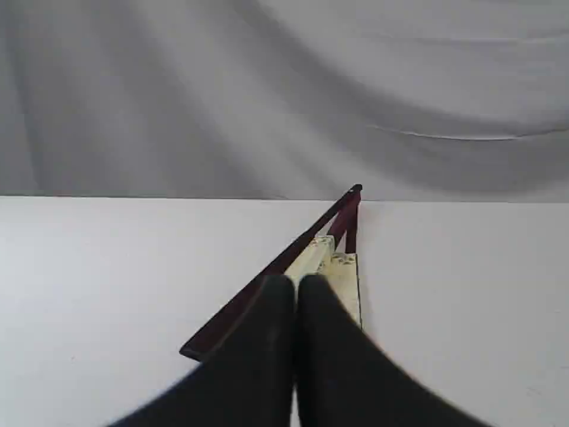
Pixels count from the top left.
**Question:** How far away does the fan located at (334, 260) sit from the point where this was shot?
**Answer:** ~0.559 meters

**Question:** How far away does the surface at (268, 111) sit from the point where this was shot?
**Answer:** ~1.475 meters

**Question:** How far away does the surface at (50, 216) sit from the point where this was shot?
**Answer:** ~0.670 meters

